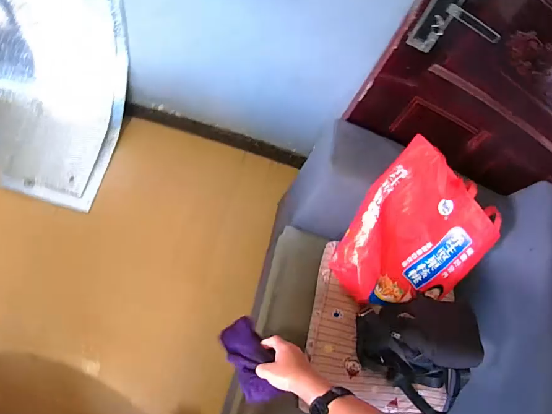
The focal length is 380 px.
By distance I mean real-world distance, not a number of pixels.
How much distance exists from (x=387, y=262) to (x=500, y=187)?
0.416 m

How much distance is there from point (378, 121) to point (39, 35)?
1124 millimetres

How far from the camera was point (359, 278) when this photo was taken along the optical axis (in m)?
0.888

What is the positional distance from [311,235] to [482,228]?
0.470m

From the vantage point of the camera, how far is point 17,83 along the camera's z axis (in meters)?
1.188

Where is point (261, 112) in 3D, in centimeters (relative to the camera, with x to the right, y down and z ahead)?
(-4.2, -31.9, 126.3)

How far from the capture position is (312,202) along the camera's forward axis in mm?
1010

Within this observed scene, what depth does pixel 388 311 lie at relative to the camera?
0.903 meters

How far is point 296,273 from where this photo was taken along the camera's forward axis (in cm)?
98.0

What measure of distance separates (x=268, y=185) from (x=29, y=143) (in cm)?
90.5

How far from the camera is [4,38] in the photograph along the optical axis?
40.74 inches

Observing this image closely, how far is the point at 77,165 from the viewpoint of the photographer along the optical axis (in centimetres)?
120.9

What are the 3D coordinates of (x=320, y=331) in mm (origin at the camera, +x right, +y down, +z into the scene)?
(118, 298, 895)

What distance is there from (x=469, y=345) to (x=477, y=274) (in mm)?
257

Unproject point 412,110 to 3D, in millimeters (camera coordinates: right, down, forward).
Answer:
(356, -242, 903)

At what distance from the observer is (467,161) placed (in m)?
0.942

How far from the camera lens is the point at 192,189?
1291 millimetres
